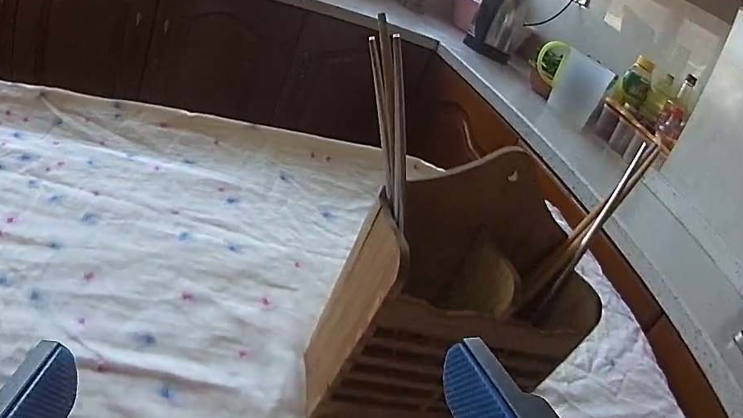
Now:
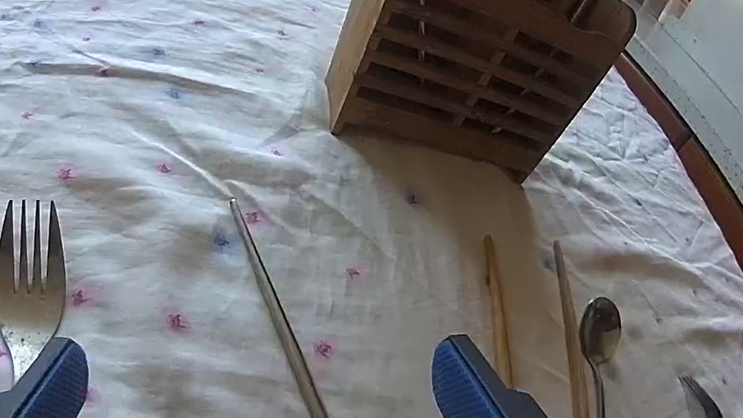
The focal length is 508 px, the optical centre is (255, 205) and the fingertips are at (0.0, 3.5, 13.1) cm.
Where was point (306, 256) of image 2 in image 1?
out of view
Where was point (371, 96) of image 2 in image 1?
[344, 399]
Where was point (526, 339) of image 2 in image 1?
out of view
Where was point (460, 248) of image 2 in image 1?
out of view
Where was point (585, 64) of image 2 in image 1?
[548, 357]
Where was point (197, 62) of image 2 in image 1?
[185, 350]
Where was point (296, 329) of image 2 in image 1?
out of view
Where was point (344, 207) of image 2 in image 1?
out of view
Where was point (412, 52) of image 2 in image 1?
[385, 369]
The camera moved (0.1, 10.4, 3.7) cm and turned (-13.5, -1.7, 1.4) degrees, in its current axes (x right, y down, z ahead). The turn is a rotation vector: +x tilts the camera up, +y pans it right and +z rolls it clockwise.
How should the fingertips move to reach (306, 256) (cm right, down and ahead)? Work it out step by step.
In image 1: out of view, so can't triangulate
Depth ~ 22.0 cm
Right of the camera = (x - centre x) * depth / focal length = (306 - 255) * 22.0 / 508 = 2.2 cm
Down from the camera = (y - centre y) * depth / focal length = (256 - 205) * 22.0 / 508 = 2.2 cm
From the fingertips = (right, down, depth) - fingertips = (2.2, 2.2, 22.0) - (0.0, 3.5, 13.1) = (2.2, -1.3, 8.9) cm
Between the fingers? no
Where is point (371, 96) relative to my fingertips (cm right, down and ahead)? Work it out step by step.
In image 1: (344, 399)
Lens distortion: too large to triangulate
Depth ~ 26.8 cm
Right of the camera ~ 6.4 cm
Down from the camera ~ -6.0 cm
From the fingertips = (right, down, depth) - fingertips = (6.4, -6.0, 26.8) - (0.0, 3.5, 13.1) = (6.4, -9.5, 13.7) cm
Between the fingers? no
